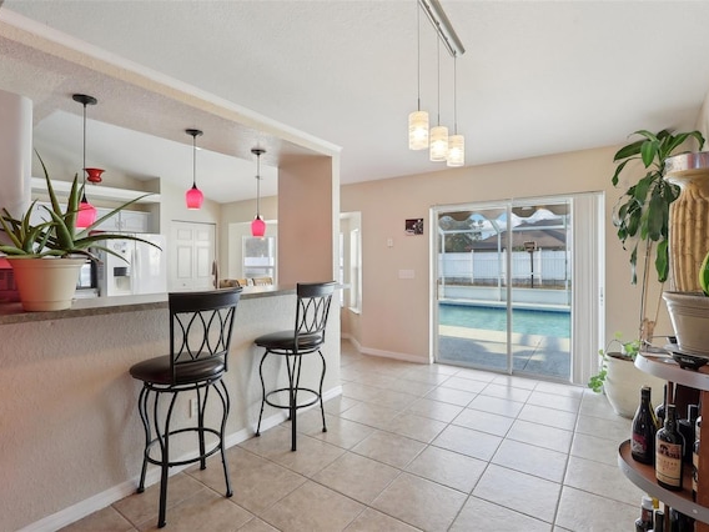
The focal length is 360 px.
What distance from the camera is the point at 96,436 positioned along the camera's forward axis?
1861mm

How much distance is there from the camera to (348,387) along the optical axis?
373cm

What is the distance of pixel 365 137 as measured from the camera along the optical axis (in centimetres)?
337

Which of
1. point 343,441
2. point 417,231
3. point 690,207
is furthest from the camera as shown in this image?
point 417,231

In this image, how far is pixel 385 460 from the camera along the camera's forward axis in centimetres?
236

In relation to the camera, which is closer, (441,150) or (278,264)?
(441,150)

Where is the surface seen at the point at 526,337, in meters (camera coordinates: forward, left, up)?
(5.98, -2.78, -1.17)

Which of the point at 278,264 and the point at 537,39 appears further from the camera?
the point at 278,264

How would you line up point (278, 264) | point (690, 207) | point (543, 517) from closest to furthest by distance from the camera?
point (690, 207) < point (543, 517) < point (278, 264)

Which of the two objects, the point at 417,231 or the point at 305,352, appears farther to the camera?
the point at 417,231

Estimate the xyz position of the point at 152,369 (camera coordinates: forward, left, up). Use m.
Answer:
(1.83, 1.04, -0.53)

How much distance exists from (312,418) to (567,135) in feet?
10.9

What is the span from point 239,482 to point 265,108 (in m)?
2.51

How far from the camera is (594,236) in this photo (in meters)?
3.71

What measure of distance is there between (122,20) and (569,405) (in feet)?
13.8

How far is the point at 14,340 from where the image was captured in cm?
159

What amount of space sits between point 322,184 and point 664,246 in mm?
2806

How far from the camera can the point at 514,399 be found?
3447mm

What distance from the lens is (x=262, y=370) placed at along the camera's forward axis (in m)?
2.82

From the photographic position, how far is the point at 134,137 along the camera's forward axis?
4.57 m

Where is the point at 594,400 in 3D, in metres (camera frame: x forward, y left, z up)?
(3.42, -2.22, -1.24)

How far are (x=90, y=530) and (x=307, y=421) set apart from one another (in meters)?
1.52

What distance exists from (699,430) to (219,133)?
2962 mm
